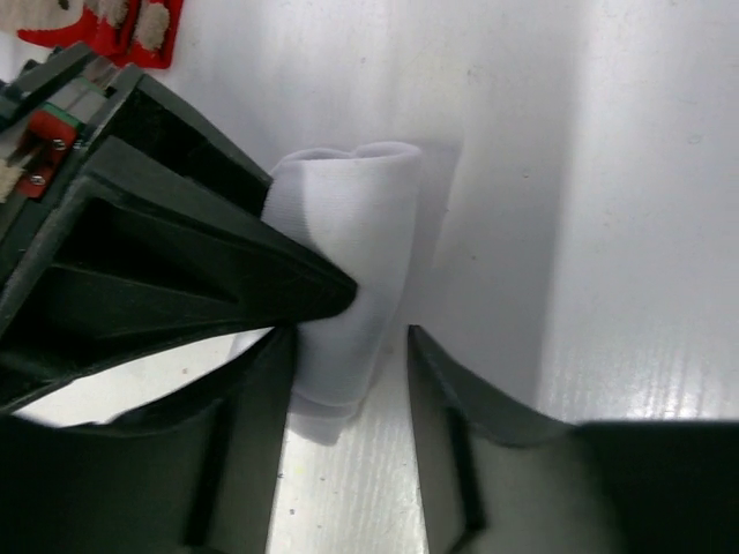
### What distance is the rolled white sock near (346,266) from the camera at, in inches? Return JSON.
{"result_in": 5.3}

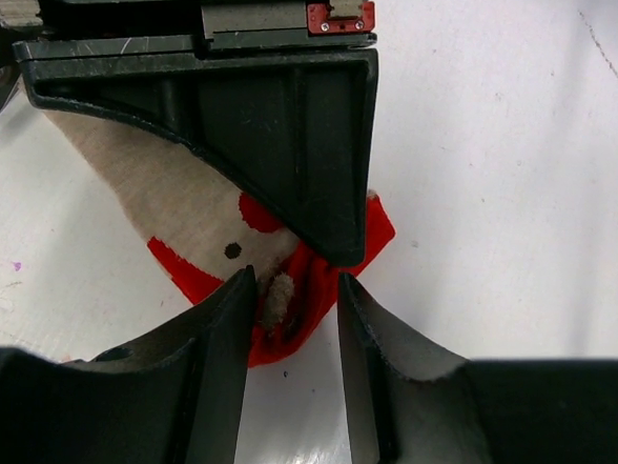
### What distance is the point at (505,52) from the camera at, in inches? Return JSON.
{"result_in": 9.1}

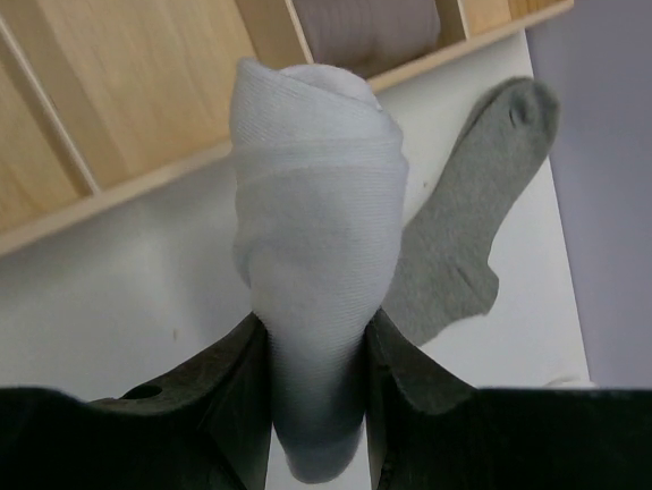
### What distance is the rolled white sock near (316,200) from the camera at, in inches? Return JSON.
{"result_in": 4.0}

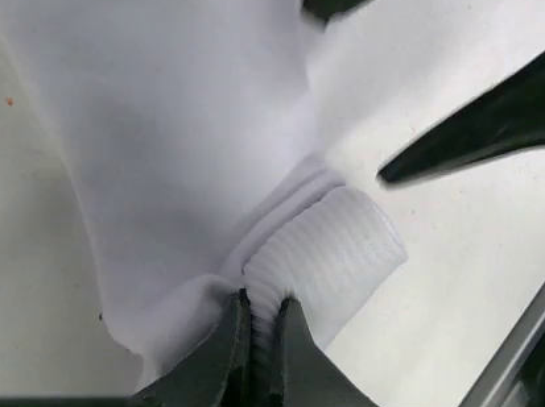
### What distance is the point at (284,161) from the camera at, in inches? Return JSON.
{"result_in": 6.5}

